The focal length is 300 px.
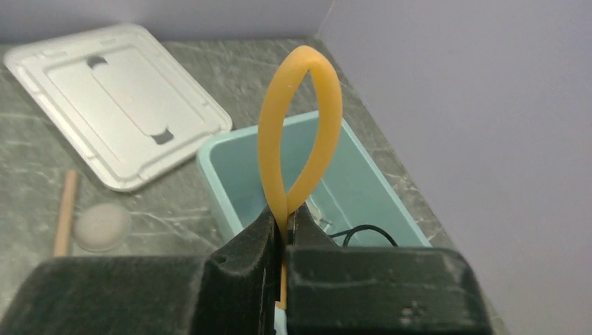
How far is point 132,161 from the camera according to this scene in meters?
0.440

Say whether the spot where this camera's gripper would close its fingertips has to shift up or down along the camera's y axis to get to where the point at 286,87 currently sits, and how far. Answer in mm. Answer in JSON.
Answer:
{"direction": "up", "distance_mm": 39}

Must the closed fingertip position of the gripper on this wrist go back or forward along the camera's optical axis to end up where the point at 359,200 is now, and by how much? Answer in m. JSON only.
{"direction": "forward", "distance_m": 0.291}

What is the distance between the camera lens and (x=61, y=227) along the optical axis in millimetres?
364

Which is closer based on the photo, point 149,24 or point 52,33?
point 52,33

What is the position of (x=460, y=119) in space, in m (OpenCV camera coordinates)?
(0.278, -0.081, 0.527)

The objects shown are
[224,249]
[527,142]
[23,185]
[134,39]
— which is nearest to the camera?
[224,249]

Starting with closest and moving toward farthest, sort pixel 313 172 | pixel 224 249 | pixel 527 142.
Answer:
pixel 224 249 → pixel 313 172 → pixel 527 142

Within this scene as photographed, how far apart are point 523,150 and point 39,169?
2.258 feet

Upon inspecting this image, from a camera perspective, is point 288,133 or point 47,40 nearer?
point 288,133

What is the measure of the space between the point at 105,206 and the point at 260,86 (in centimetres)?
35.5

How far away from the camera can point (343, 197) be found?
468 millimetres

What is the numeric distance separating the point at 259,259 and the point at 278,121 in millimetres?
37

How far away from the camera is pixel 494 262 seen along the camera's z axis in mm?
527

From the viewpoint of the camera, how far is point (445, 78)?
0.537 metres

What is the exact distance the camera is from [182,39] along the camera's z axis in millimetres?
634

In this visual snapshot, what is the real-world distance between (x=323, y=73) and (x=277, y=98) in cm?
1.4

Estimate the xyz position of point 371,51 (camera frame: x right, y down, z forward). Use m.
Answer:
(0.153, -0.252, 0.664)

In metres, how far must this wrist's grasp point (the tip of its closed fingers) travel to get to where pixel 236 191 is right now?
0.325

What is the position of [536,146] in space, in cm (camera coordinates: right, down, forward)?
(34.5, -2.9, 44.0)

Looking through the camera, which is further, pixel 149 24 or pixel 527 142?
pixel 149 24

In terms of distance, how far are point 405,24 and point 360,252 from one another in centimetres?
64.5

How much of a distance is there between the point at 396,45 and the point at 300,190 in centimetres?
59.0

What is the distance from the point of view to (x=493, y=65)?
466 mm

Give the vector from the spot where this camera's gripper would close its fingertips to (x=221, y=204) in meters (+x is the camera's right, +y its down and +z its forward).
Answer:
(-0.075, 0.020, 0.158)

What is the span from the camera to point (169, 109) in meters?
0.510

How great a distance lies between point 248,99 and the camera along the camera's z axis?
58.6 centimetres
